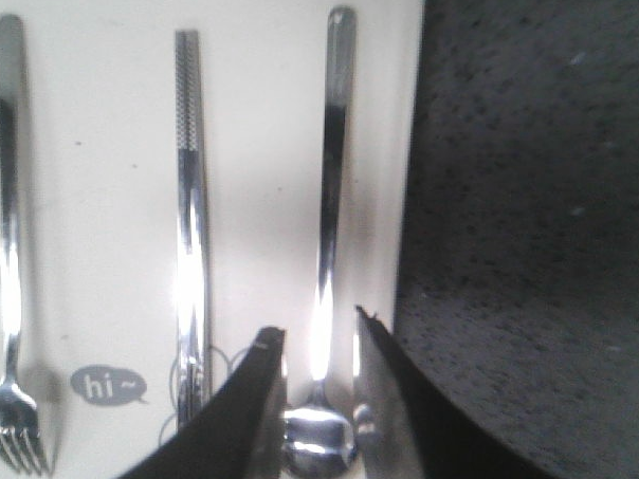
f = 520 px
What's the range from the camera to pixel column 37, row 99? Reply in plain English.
That's 194mm.

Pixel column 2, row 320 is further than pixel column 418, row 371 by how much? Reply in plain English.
121mm more distance.

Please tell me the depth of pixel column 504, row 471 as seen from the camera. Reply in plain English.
Roughly 64mm.

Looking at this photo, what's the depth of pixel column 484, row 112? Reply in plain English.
Its depth is about 185mm.

